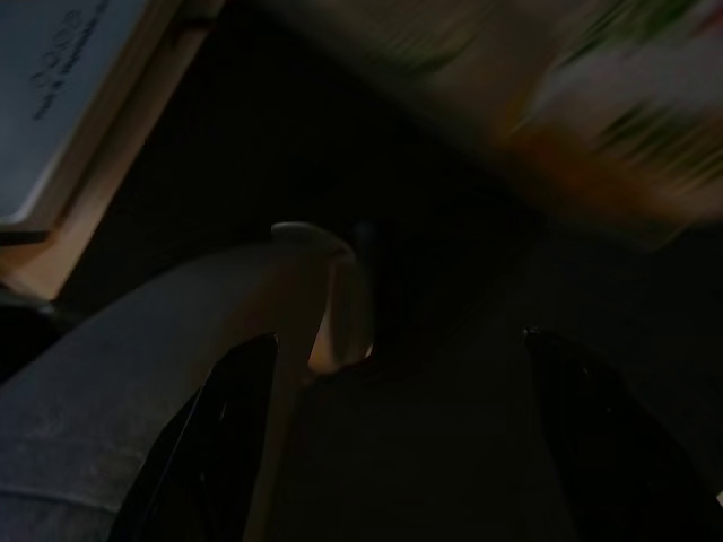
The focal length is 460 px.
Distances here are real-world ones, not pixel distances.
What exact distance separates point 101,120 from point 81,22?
0.133 metres

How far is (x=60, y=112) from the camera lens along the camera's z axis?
0.548 metres

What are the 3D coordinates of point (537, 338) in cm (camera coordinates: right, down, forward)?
(4.0, 1.7, 10.3)

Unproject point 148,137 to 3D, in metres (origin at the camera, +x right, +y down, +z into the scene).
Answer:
(-0.300, -0.180, 0.645)

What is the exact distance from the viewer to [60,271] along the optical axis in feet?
2.266

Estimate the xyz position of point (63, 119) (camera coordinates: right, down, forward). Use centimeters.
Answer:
(-36.4, -17.8, 55.8)

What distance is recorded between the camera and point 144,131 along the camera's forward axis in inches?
25.37

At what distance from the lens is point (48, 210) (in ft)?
2.065

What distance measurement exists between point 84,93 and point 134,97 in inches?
3.07

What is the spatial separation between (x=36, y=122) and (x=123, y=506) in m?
0.618

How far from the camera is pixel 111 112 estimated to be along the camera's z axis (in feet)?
1.995

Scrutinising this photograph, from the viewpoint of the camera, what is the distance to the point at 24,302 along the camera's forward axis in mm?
704

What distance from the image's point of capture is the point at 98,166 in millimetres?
650

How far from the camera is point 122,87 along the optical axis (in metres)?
0.599

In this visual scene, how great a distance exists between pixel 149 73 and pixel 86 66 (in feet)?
0.319

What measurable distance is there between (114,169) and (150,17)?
0.703 ft

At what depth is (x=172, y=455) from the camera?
0.068m
